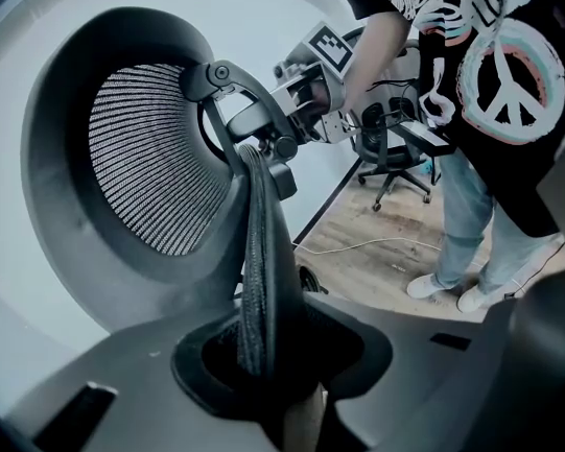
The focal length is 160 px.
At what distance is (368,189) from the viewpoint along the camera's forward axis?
128.9 cm

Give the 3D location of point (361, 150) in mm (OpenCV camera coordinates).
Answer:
(503, -469, 873)

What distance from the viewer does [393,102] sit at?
1.953 feet

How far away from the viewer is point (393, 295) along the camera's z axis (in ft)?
2.454

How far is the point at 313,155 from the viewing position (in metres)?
1.178

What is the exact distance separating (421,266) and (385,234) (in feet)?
1.040

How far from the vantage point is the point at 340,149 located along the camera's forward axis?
1.328 m

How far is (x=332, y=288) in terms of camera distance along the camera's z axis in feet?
3.188

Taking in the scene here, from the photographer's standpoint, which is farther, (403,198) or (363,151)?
(403,198)

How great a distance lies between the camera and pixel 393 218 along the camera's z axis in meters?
1.009

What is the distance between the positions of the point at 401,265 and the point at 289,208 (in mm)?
849

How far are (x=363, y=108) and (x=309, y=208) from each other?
824 mm

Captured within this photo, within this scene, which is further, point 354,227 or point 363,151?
point 354,227

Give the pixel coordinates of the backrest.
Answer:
[151,171]

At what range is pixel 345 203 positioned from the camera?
135.1cm

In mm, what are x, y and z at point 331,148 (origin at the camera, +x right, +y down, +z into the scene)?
(435, -676, 1262)

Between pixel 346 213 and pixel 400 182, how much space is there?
55.3 centimetres
